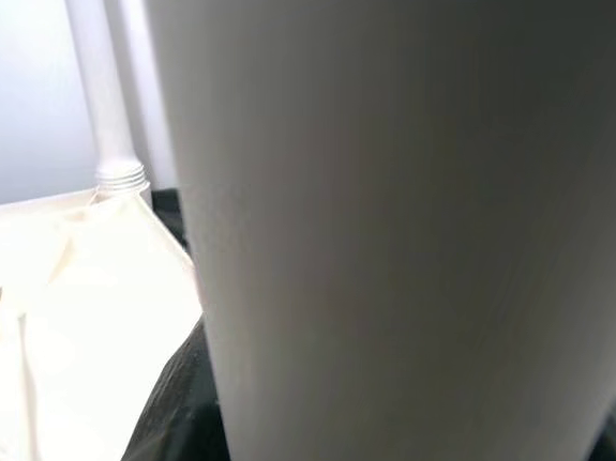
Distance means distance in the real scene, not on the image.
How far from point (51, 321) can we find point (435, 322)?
0.395 metres

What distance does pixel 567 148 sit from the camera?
0.142 feet

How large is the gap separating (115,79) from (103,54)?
0.087 feet

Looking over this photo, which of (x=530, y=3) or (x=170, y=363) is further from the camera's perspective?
(x=170, y=363)

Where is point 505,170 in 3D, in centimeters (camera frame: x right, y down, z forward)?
(2.0, -0.6, 4.4)

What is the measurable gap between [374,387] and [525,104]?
3.7 centimetres

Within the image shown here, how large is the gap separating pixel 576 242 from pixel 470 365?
19mm

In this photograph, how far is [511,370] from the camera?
54 millimetres

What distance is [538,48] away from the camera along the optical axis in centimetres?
4.0

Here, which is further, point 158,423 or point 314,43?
point 158,423

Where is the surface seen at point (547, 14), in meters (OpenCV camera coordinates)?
(0.022, -0.020, 0.039)

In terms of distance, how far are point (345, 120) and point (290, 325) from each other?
0.024 meters

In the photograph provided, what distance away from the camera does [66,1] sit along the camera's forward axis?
16.97 inches

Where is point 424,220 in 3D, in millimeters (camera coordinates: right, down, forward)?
(12, -1, 45)

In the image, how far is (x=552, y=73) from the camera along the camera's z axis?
0.135ft

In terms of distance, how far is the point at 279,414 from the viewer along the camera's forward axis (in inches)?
2.30

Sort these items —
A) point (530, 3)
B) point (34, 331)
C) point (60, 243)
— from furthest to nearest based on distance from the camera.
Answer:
1. point (60, 243)
2. point (34, 331)
3. point (530, 3)

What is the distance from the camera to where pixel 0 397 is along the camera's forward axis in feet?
0.927

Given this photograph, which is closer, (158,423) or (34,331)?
(158,423)

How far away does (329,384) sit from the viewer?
0.178ft

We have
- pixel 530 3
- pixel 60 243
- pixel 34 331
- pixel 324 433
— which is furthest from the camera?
pixel 60 243

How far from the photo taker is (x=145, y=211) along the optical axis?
1.625ft

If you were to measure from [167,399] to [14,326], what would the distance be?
1.208 feet
